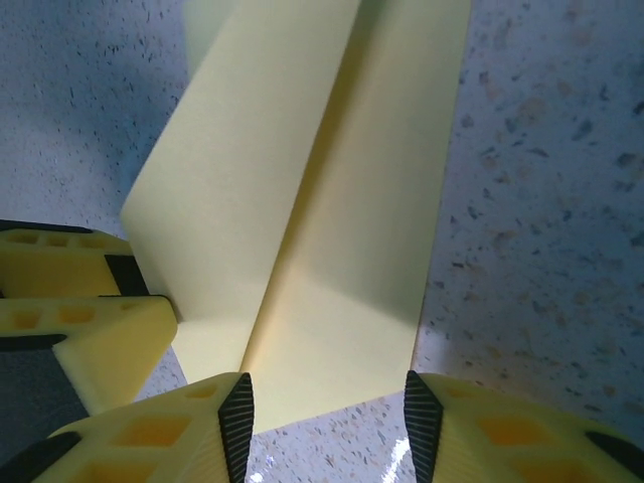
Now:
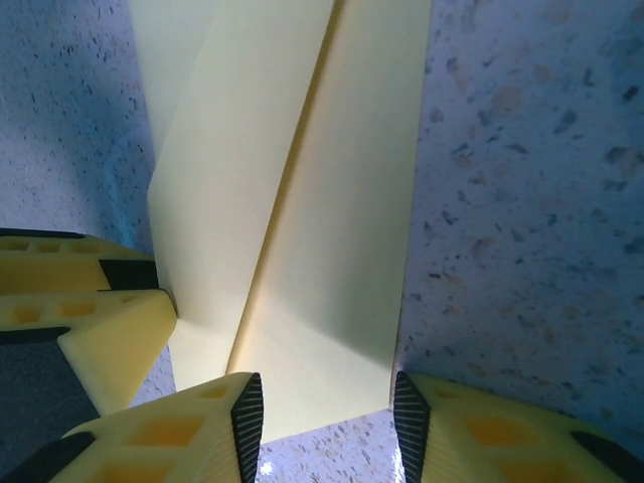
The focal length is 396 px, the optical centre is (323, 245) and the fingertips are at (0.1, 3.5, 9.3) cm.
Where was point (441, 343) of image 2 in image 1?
[460, 327]
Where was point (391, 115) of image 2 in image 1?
[426, 120]
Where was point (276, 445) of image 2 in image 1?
[292, 428]
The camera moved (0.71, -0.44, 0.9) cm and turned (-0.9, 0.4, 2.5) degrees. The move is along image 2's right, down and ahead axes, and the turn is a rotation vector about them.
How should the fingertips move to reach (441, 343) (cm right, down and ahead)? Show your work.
In image 1: (460, 327)
Lens distortion: small
Corrected for the turn = (460, 327) rotated by (0.9, -0.4, -2.5) degrees = (460, 314)
Disparity in y = 314 − 343 = -29 px
Pixels from centre = 314 − 245 = 69 px
Depth = (focal length × move down − pixels from centre × move ahead) ÷ disparity = (396 × (-0.44) − 69 × 0.9) ÷ (-29) = (-174.24 − 62.1) ÷ (-29) = -236.34 ÷ (-29) = 8.1 cm
Right of the camera = (x − centre x) × depth ÷ focal length = (441 − 323) × 8.1 ÷ 396 = 2.4 cm
Down from the camera = (y − centre y) × depth ÷ focal length = (343 − 245) × 8.1 ÷ 396 = 2.0 cm
Offset = (right, down, depth) − fingertips = (2.4, 2.0, 8.1) − (0.1, 3.5, 9.3) = (2.3, -1.5, -1.2) cm
Between the fingers? maybe
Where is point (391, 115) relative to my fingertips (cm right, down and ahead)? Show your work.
In image 1: (426, 120)
Lens distortion: small
Corrected for the turn = (426, 120) rotated by (0.9, -0.4, -2.5) degrees = (418, 109)
Disparity in x = 418 − 391 = 27 px
Pixels from centre = 418 − 323 = 95 px
Depth = (focal length × move right − pixels from centre × move ahead) ÷ disparity = (396 × 0.71 − 95 × 0.9) ÷ 27 = (281.16 − 85.5) ÷ 27 = 195.66 ÷ 27 = 7.2 cm
Right of the camera = (x − centre x) × depth ÷ focal length = (391 − 323) × 7.2 ÷ 396 = 1.2 cm
Down from the camera = (y − centre y) × depth ÷ focal length = (115 − 245) × 7.2 ÷ 396 = -2.4 cm
Offset = (right, down, depth) − fingertips = (1.2, -2.4, 7.2) − (0.1, 3.5, 9.3) = (1.1, -5.9, -2.1) cm
Between the fingers? no
